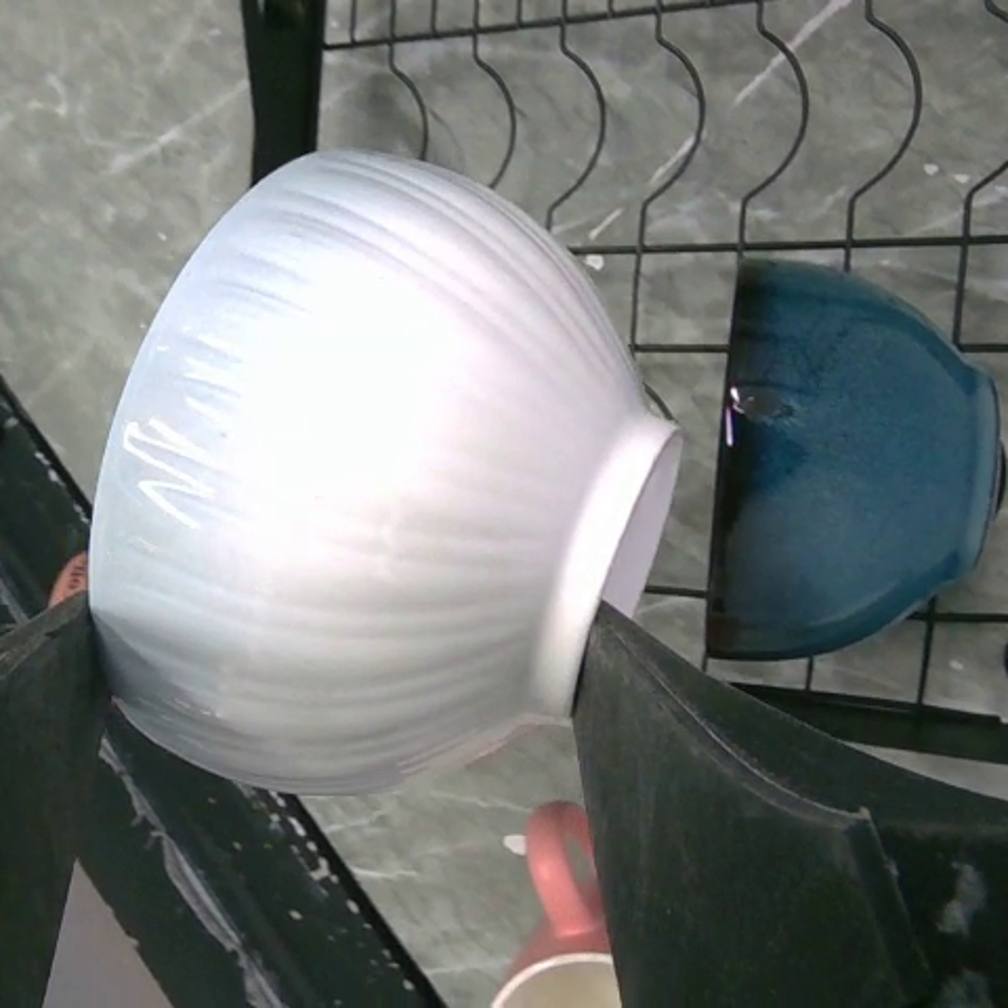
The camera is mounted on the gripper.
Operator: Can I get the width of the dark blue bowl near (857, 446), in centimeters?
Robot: I'd estimate 7.5 cm.
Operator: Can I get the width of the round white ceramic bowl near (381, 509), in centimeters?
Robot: I'd estimate 8.4 cm.
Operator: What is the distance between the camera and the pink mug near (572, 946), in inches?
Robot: Approximately 11.0 in.
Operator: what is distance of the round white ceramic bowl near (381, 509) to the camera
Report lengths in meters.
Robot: Estimated at 0.120 m.
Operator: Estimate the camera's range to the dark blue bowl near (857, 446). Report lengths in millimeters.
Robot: Roughly 225 mm.
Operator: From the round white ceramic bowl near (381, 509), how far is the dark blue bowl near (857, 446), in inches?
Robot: That's roughly 6.3 in.
